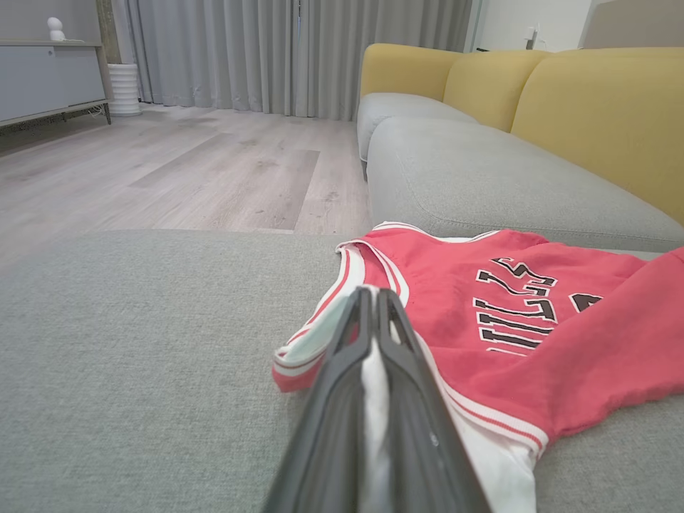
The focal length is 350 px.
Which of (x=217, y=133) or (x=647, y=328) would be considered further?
(x=217, y=133)

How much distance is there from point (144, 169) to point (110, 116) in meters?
1.474

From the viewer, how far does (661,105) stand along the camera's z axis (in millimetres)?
742

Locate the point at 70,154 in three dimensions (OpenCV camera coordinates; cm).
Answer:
(-137.5, -51.6, 185.9)

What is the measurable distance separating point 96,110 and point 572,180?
3223 mm

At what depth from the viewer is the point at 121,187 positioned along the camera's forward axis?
1.515 m

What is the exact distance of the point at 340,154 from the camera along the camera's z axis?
7.426 ft

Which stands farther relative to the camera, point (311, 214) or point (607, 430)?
point (311, 214)

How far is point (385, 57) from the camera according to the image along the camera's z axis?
251.1cm

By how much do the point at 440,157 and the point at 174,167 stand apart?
145.2 cm

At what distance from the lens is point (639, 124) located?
0.799m

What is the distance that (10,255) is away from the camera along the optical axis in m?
0.999

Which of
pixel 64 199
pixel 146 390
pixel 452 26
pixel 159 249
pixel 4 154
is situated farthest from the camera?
pixel 452 26

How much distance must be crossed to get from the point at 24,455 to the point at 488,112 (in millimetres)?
1955

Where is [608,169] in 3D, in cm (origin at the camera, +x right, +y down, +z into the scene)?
(72.3, -23.9, 88.3)

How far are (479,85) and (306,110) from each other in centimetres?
202.3

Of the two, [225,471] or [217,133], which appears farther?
[217,133]

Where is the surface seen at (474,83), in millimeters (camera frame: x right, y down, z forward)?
(746, -983, 1938)

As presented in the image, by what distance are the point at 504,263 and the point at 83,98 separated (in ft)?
9.113

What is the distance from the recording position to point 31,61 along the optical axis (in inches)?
72.53

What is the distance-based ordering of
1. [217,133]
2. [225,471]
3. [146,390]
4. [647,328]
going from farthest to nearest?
[217,133] → [647,328] → [146,390] → [225,471]

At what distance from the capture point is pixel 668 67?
750 mm

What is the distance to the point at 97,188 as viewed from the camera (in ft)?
4.853
